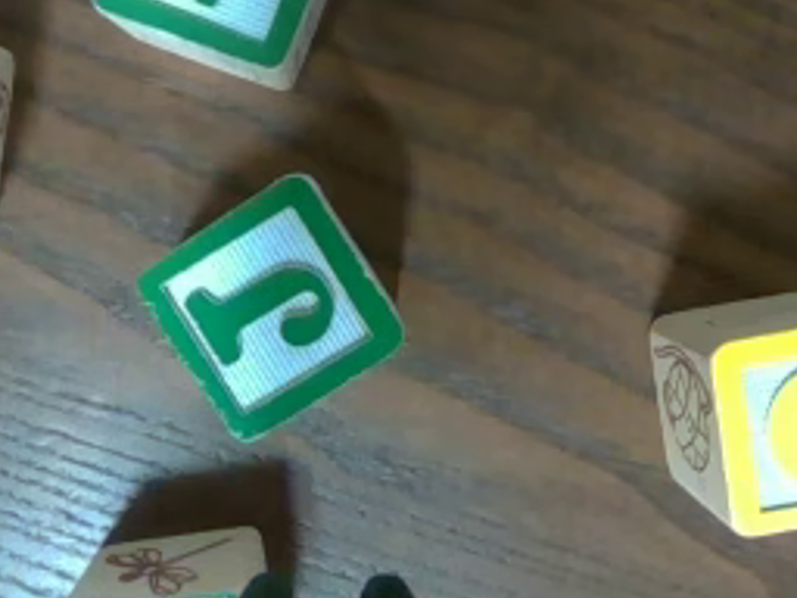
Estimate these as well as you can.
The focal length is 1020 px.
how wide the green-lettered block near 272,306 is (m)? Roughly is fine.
0.03
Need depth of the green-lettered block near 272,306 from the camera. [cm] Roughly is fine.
15
